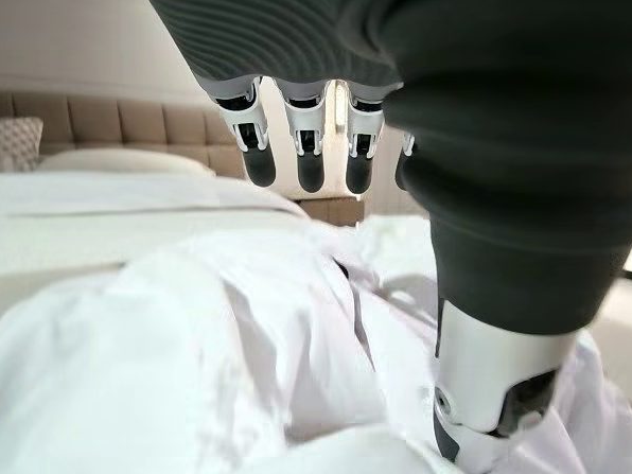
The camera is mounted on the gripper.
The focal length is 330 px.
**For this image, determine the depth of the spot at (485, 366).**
The spot at (485, 366) is at a depth of 6.4 centimetres.

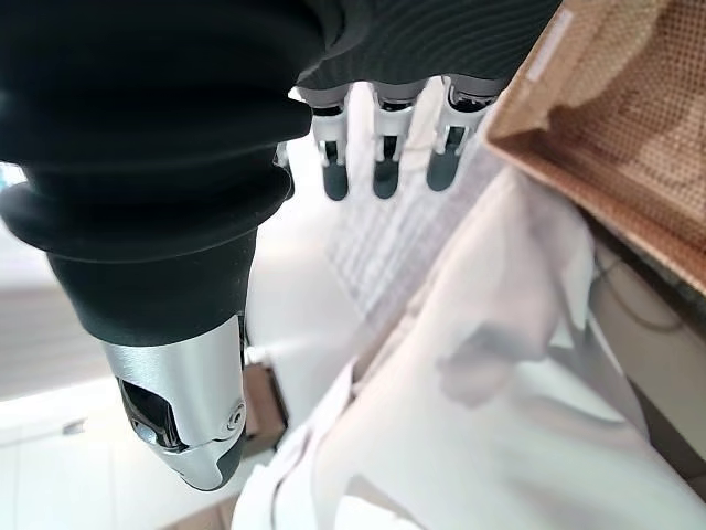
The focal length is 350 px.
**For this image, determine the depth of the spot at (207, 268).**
The spot at (207, 268) is at a depth of 7.0 centimetres.

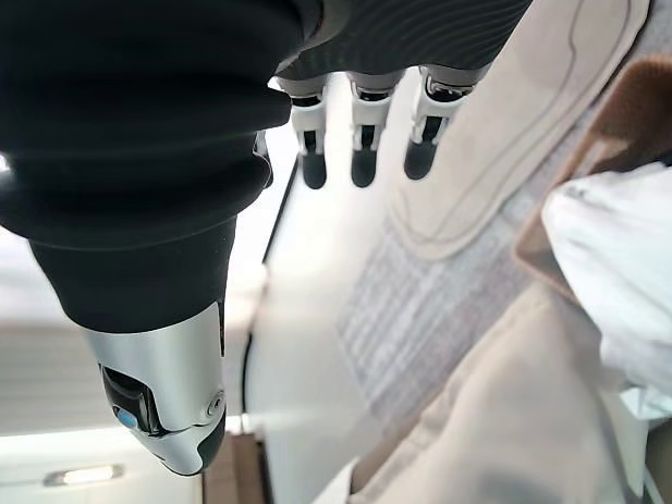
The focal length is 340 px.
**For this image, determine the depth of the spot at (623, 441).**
The spot at (623, 441) is at a depth of 35.7 centimetres.

